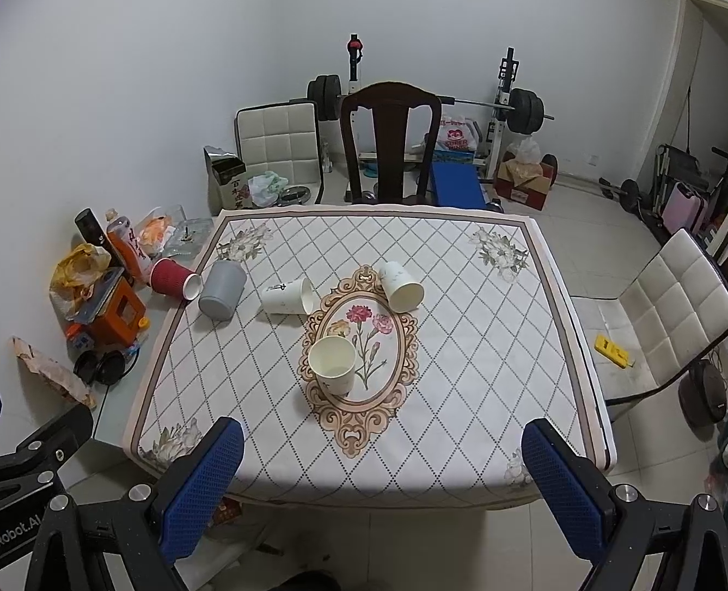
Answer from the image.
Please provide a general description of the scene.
A table with a patterned cloth stands in a tiled room, with several cups on it and two dark robotic grippers reaching in at the near side. Chairs stand around the table, and assorted household items are gathered at the left. A barbell on a rack is visible near the back wall.
ok so the table at [472, 369] and the red cup at [173, 277], which one is further away from the camera in this shot
red cup
The grey cup at [222, 288] or the white paper cup at [331, 364], which one's closer?
white paper cup
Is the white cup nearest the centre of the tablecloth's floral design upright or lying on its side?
Upright
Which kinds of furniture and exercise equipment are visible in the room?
A table, chairs, and a barbell on a rack
Tell me the distance between the camera and pixel [168, 195]. Answer in centimeters. Just the number.
99.7
